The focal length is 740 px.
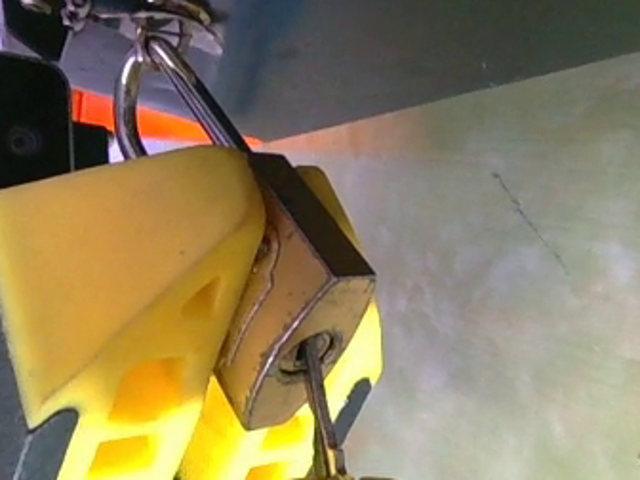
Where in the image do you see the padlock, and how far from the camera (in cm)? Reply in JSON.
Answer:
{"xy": [298, 290], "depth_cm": 9.2}

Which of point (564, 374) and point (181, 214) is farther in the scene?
point (564, 374)

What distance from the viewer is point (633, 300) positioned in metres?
0.147

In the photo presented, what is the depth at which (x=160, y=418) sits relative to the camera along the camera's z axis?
10.0 cm

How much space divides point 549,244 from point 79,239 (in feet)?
0.369

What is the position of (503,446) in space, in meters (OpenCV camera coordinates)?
(0.046, 0.052, 0.186)

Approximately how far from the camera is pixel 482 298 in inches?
7.67

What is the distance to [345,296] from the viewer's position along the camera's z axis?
0.092 m

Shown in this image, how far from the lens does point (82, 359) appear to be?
0.292 ft

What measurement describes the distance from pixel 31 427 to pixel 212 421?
0.103 feet

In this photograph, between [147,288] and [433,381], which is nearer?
[147,288]

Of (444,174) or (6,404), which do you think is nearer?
(6,404)

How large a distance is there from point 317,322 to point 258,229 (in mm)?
14

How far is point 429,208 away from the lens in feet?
0.725

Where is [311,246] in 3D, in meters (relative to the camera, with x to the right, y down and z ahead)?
(-0.001, 0.001, 0.091)

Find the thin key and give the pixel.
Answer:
(326, 421)

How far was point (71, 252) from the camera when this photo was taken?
0.312 feet

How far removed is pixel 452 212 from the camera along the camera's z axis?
209 millimetres
